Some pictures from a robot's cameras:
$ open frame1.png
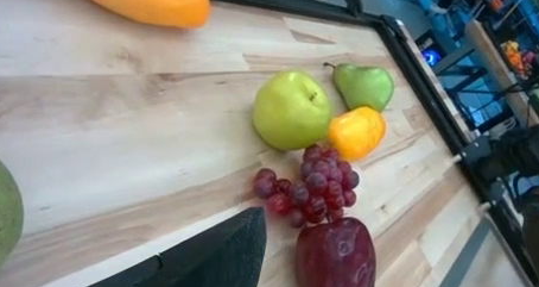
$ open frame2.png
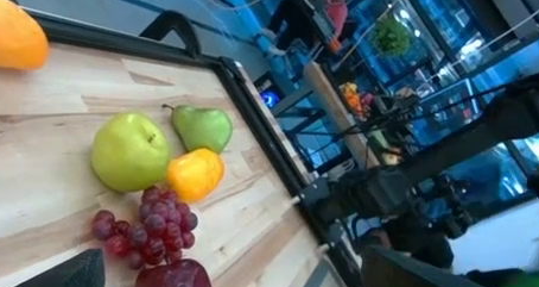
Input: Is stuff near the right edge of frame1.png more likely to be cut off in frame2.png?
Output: No.
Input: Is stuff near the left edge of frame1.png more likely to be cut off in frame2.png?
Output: Yes.
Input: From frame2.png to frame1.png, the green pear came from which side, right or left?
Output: Left.
